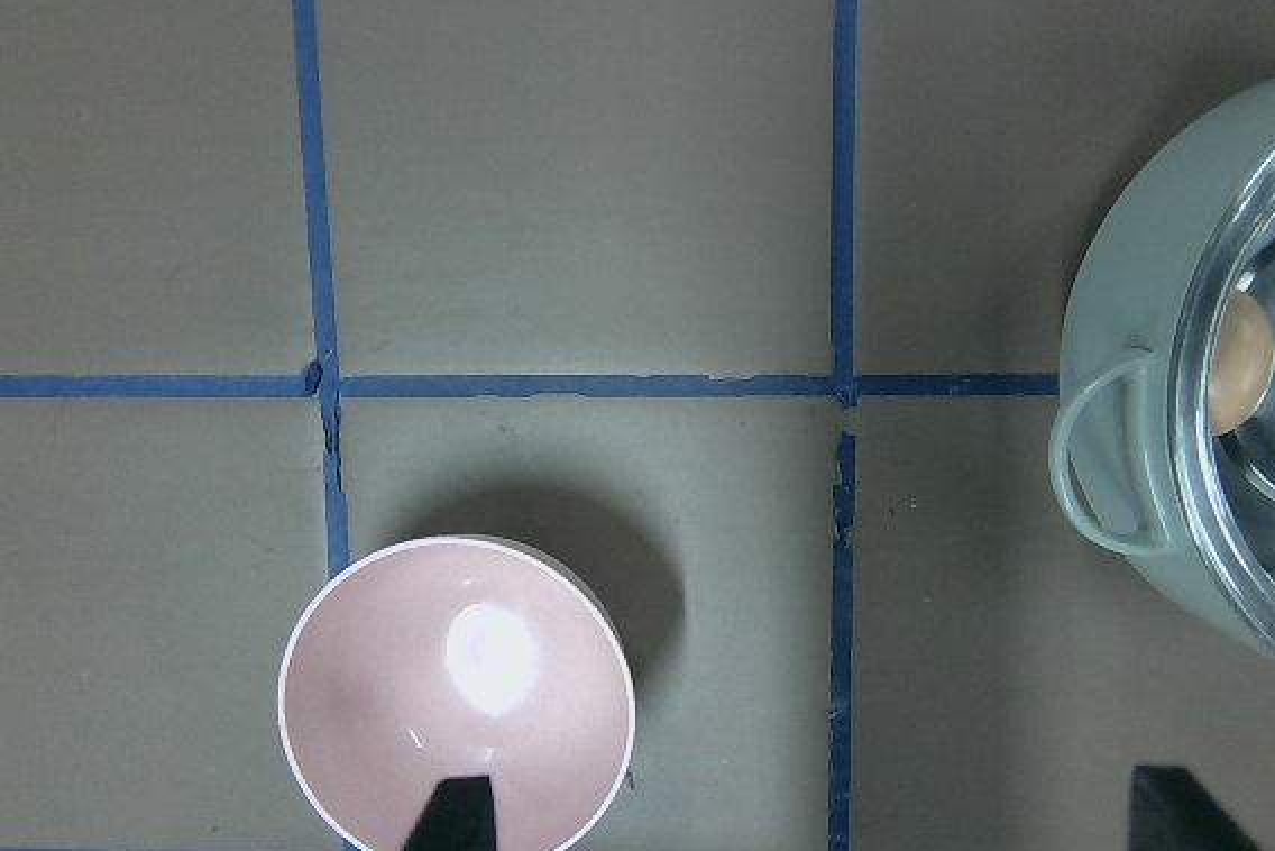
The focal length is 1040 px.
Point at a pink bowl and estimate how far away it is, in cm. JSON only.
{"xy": [452, 656], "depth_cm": 49.4}
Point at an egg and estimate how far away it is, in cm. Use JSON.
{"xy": [1244, 364], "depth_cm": 40.4}
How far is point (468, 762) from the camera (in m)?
0.491
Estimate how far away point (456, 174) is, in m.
0.471
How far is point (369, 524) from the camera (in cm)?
49.4
